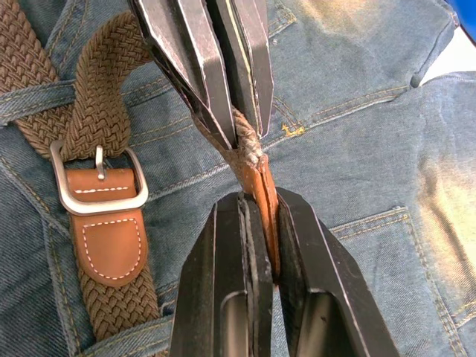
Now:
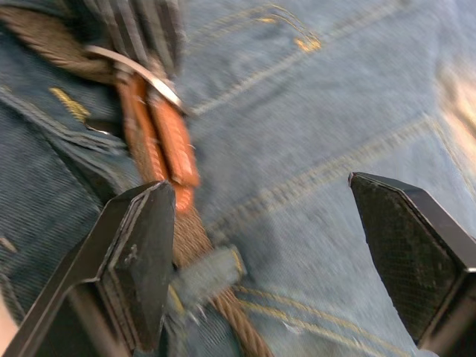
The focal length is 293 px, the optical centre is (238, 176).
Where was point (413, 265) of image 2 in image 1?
on the gripper
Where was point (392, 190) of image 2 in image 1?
on the gripper
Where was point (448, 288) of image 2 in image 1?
on the gripper
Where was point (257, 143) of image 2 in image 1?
hidden
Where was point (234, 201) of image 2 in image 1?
hidden
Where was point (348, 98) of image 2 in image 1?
[322, 184]
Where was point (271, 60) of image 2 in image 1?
hidden
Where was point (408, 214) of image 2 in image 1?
on the gripper
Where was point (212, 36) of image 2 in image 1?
hidden
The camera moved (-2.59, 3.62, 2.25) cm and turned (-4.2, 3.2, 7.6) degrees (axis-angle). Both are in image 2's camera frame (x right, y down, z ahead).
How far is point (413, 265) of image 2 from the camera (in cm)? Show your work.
Match in image 1: it moves with the camera, so can't triangulate
Depth ~ 6.9 cm
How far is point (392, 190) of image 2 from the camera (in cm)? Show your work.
Match in image 1: it moves with the camera, so can't triangulate
Depth ~ 7.8 cm
